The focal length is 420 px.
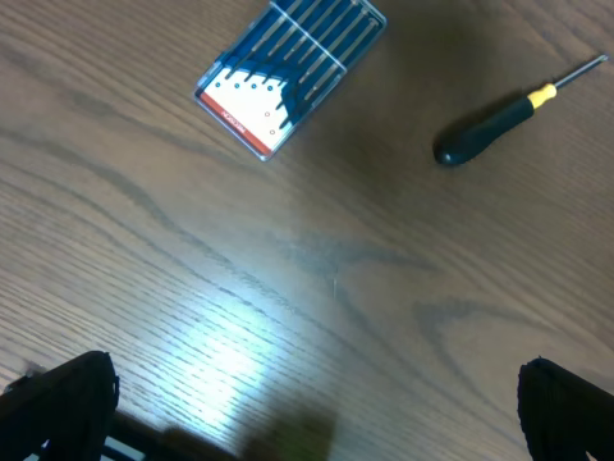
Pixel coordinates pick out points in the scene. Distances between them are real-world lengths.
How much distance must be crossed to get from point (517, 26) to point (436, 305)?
215 millimetres

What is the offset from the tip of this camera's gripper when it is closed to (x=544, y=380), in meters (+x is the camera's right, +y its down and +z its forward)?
(0.047, -0.003, -0.011)

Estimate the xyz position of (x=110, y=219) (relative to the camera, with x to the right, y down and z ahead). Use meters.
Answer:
(-0.140, -0.008, 0.300)

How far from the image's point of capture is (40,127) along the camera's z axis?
29.8 cm

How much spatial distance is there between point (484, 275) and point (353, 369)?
11.9 cm

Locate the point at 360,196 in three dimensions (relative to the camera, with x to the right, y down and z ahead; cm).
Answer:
(3.9, -2.5, 30.1)

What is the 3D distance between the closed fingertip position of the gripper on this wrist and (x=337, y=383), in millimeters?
224

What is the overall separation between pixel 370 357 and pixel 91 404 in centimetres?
24.2

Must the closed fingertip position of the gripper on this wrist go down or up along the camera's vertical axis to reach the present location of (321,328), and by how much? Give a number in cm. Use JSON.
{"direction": "down", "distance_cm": 3.8}

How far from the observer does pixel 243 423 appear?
0.998ft

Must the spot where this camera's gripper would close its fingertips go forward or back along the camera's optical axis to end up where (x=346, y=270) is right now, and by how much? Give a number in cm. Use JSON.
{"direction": "forward", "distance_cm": 20.7}

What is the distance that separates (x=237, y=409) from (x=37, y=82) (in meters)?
0.273

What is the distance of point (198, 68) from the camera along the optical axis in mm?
298

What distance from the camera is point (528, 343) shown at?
0.305m

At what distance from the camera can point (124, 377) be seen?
0.303 metres

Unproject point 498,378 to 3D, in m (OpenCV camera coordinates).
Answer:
(0.143, 0.111, 0.305)

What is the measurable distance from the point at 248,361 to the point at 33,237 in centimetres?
17.7

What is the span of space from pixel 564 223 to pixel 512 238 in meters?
0.042

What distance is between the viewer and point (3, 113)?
0.976 ft

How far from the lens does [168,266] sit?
0.301m

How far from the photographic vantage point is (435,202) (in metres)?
0.302

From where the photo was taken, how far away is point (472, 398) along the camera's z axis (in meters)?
0.305
